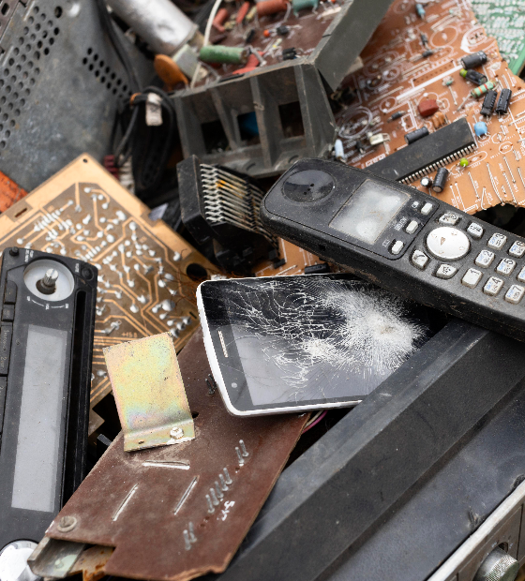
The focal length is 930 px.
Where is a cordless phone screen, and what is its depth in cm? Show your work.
Position in the image: (369, 211)
Opposite edges: (339, 230), (400, 191)
Apparent span = sqrt((400 - 339)^2 + (230 - 191)^2) = 72 px
Real span ≈ 3.7 cm
Depth = focal length * real span / apparent span = 930 * 3.7 / 72 = 47.8 cm
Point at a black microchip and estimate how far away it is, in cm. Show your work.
Position in the image: (427, 154)
Opposite edges: (375, 174), (472, 133)
Apparent span = sqrt((472 - 375)^2 + (174 - 133)^2) = 105 px
Real span ≈ 6.1 cm
Depth = focal length * real span / apparent span = 930 * 6.1 / 105 = 54.0 cm
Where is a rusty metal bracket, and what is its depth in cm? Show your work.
Position in the image: (149, 393)
Opposite edges: (136, 340), (162, 445)
Apparent span = sqrt((162 - 136)^2 + (445 - 340)^2) = 108 px
Real span ≈ 5.3 cm
Depth = focal length * real span / apparent span = 930 * 5.3 / 108 = 45.6 cm
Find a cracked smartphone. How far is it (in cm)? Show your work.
Position in the image: (306, 340)
Opposite edges: (204, 344), (433, 333)
Apparent span = sqrt((433 - 204)^2 + (344 - 333)^2) = 229 px
Real span ≈ 11.4 cm
Depth = focal length * real span / apparent span = 930 * 11.4 / 229 = 46.3 cm
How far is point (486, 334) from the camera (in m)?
0.439
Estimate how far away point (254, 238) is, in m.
0.553
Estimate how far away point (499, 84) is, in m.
0.552
